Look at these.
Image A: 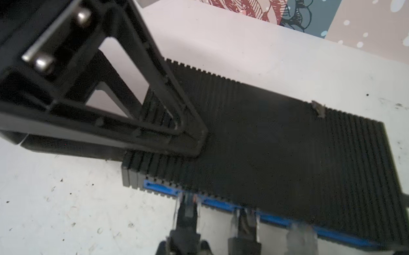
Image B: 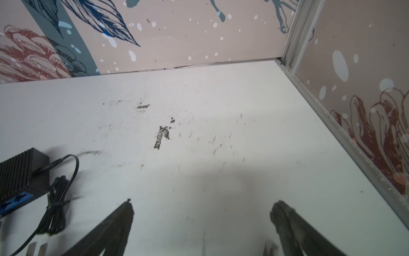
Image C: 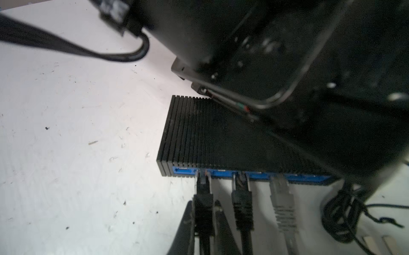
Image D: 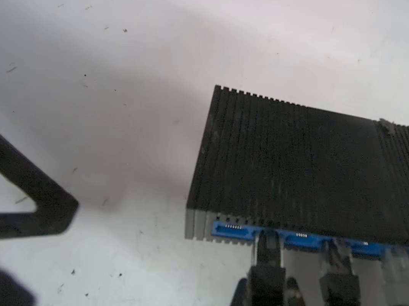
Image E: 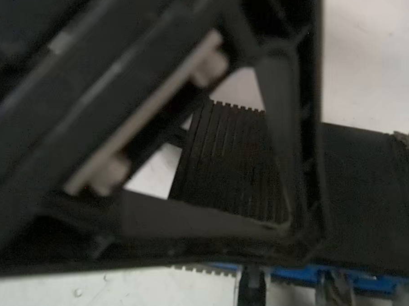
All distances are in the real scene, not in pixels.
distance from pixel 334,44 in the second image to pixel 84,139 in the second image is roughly 52 centimetres
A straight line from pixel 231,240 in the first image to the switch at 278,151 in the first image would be 5 centimetres long.
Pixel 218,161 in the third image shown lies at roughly 10 centimetres from the camera.
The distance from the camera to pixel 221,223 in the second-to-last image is 10 centimetres.
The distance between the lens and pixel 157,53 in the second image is 41 centimetres.
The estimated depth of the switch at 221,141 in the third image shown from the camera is 11 centimetres.
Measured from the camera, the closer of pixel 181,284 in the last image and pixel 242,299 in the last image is pixel 242,299 in the last image.
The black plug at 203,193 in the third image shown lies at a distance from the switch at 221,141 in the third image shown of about 4 centimetres.
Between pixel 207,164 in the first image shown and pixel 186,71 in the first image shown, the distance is 6 centimetres.
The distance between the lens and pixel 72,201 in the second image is 19 centimetres.
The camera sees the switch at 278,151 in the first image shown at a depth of 13 centimetres.
